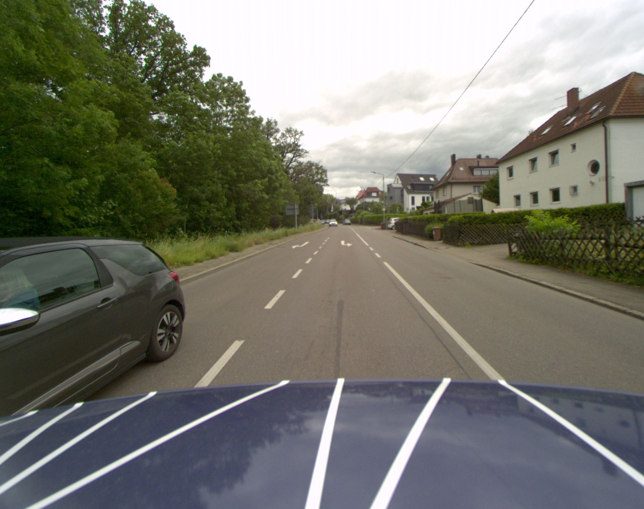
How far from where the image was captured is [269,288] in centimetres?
818

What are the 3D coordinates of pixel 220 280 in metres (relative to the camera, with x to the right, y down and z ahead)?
(-2.95, 0.73, 9.67)

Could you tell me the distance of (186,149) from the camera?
21040mm

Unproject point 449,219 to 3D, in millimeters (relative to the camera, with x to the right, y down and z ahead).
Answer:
(8869, -2454, 21019)

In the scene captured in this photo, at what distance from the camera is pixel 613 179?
17124 mm

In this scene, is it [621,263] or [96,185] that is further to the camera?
[96,185]

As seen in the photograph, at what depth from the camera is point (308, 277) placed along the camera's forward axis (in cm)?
948

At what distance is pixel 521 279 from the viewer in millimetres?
7944

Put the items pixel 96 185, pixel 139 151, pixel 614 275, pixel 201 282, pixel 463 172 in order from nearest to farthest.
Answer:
1. pixel 614 275
2. pixel 201 282
3. pixel 96 185
4. pixel 139 151
5. pixel 463 172

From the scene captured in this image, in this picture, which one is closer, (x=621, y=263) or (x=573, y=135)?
(x=621, y=263)

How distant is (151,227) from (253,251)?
5.61 metres

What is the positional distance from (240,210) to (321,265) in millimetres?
21191

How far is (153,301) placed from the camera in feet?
11.8

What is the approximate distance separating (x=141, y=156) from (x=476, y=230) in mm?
17975

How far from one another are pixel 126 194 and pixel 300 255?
8.90 m

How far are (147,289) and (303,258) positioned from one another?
409 inches

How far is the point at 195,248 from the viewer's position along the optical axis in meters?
13.3

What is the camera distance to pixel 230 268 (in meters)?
11.6

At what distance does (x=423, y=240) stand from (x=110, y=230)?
1868cm

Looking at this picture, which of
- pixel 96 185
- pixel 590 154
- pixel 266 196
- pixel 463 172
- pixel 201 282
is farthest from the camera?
pixel 463 172

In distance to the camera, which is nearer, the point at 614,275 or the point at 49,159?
the point at 614,275

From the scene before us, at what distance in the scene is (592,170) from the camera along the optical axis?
737 inches

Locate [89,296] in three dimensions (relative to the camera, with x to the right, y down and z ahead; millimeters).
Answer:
(-1990, 342, 2894)
